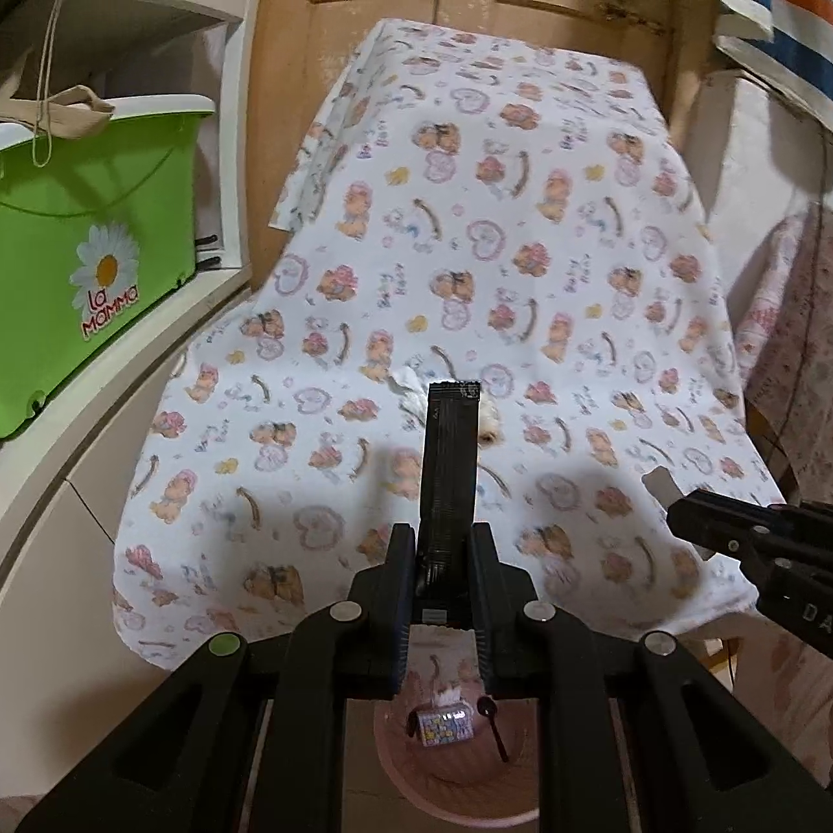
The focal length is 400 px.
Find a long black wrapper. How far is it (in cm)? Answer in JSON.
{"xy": [451, 467], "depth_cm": 14.3}
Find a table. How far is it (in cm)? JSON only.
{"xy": [602, 195], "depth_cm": 28.2}
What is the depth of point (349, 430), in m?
0.305
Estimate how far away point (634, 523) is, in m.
0.259
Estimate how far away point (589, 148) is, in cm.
25.7
